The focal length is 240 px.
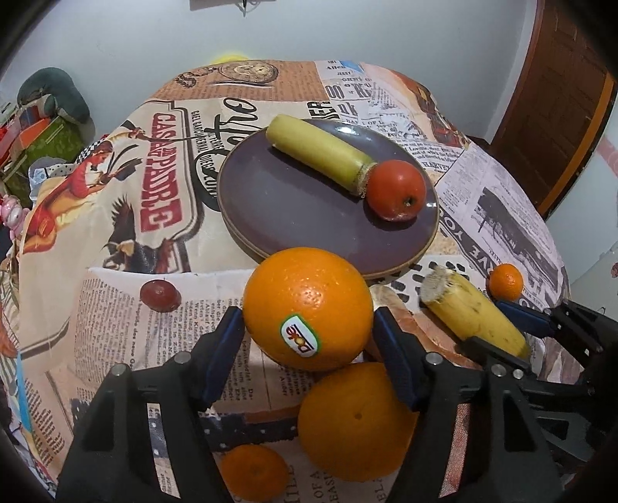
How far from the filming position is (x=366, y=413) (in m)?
0.079

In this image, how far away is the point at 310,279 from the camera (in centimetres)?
9.6

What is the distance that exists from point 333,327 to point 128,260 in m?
0.165

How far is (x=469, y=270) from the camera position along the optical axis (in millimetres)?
182

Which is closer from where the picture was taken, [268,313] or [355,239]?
[268,313]

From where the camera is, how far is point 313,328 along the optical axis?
0.295 feet

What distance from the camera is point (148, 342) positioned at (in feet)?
0.393

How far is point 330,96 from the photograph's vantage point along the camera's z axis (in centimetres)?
37.0

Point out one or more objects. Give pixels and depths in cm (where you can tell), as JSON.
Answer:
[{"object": "mandarin", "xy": [255, 480]}, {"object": "newspaper-print tablecloth", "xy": [116, 329], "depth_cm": 11.7}, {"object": "small reddish fruit", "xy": [160, 296], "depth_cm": 13.0}, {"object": "tomato", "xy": [396, 190], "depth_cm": 16.1}, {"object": "purple plate", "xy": [278, 209], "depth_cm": 18.5}]

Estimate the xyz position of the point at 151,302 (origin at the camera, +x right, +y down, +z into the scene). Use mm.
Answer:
(-105, 35, 129)

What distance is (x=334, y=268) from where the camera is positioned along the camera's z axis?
0.334 ft

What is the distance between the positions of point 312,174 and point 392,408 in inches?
7.59

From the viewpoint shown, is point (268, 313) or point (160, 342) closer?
point (268, 313)

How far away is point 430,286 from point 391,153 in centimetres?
15.0

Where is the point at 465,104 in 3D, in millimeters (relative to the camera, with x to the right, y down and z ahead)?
(1209, -1122, 1293)

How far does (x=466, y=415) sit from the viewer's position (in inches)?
4.07

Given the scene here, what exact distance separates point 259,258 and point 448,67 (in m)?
1.776

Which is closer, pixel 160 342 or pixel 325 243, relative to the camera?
pixel 160 342
